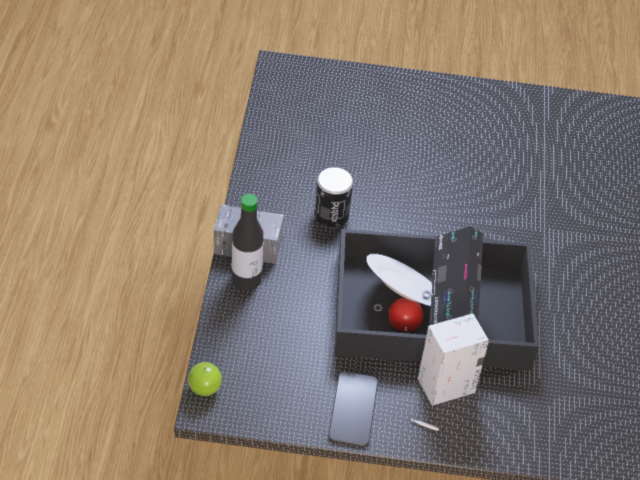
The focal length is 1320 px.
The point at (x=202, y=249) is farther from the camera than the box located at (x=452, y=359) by 1.50 m.
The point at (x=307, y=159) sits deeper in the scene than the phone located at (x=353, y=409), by 0.44 m.
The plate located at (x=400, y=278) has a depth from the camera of 2.61 m.
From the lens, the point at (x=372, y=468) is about 3.41 m away.
